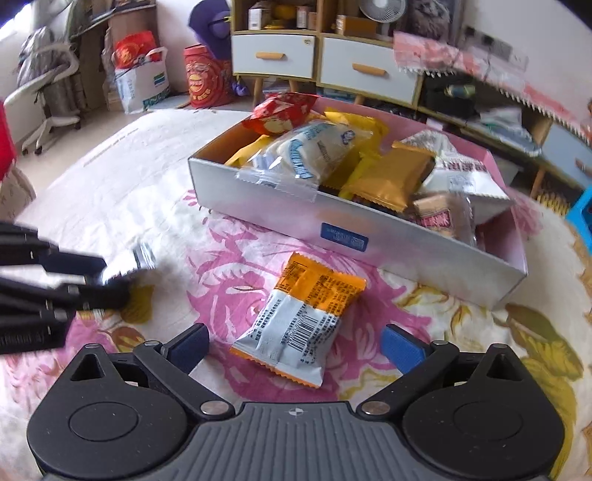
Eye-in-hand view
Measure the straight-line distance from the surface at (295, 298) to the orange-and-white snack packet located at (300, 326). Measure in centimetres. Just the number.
1.8
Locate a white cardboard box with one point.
(281, 218)
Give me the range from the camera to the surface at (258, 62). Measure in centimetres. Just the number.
90.9
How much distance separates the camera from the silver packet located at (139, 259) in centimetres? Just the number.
16.1
